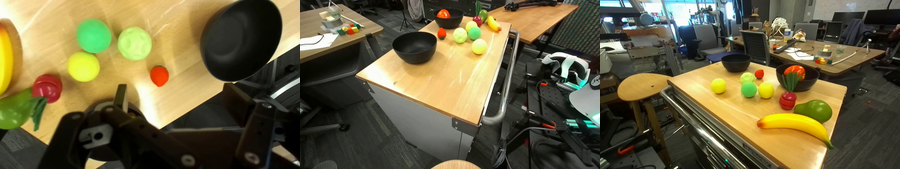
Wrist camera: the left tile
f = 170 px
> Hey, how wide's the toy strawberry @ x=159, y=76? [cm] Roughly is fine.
4 cm
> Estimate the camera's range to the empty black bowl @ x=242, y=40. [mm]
396 mm
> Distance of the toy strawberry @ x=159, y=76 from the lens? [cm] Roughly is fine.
37 cm
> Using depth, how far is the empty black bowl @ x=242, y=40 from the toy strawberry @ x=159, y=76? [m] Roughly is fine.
0.21 m
